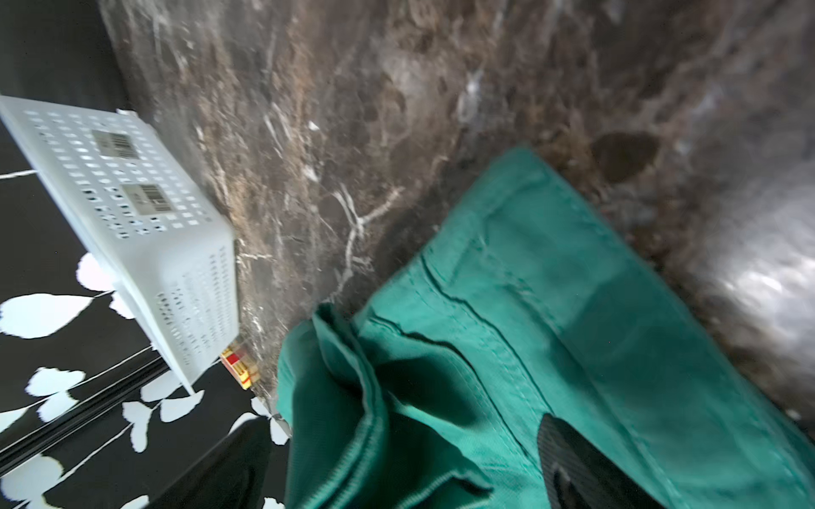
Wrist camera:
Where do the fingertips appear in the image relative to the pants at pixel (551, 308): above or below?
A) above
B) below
B
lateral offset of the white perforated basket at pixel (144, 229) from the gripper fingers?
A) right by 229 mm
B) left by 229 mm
B
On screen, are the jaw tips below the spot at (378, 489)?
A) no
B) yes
A
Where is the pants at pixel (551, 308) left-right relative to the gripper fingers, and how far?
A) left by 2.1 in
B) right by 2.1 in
B
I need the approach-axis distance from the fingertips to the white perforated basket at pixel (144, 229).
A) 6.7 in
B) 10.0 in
A
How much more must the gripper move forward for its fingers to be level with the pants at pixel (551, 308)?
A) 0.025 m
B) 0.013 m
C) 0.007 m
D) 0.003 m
A
